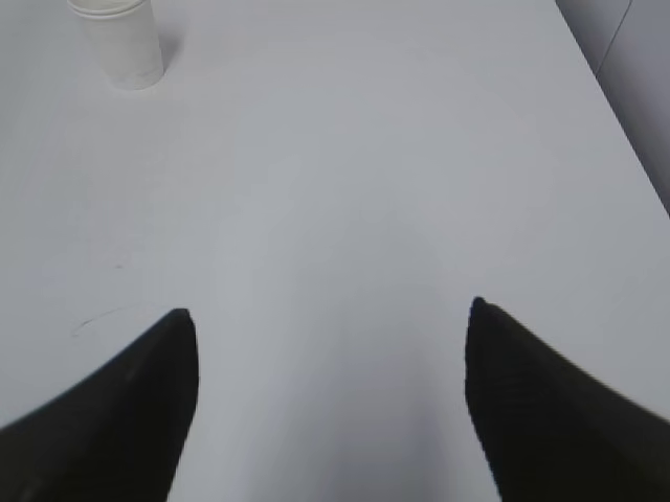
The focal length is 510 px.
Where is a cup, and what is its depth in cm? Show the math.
Location: (119, 26)
Opposite edges: (93, 47), (156, 34)
Apparent size = √((156 − 93)² + (47 − 34)²) = 64 px
Actual size ≈ 5.7 cm
Distance from the camera = focal length × actual size / apparent size = 510 × 5.7 / 64 = 45.4 cm
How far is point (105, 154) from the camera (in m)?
0.453
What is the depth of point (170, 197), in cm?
42.6
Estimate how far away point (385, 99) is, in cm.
49.9
